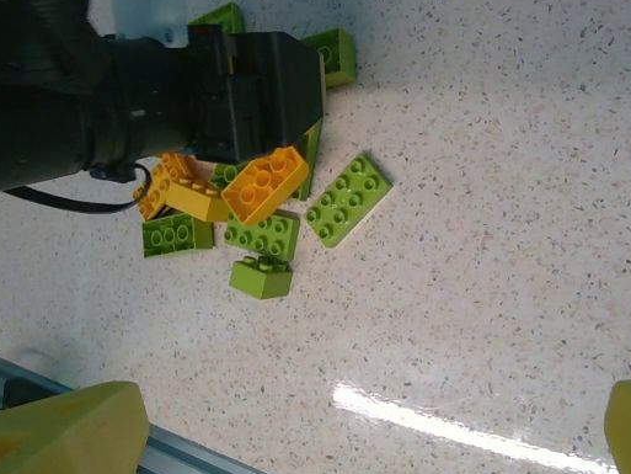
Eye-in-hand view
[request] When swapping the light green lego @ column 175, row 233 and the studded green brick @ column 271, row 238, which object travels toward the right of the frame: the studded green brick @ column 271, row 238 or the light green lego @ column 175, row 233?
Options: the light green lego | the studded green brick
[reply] the light green lego
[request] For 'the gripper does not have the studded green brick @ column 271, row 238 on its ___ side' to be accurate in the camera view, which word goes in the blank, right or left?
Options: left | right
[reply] right
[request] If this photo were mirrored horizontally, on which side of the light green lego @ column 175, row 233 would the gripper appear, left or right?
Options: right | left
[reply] left
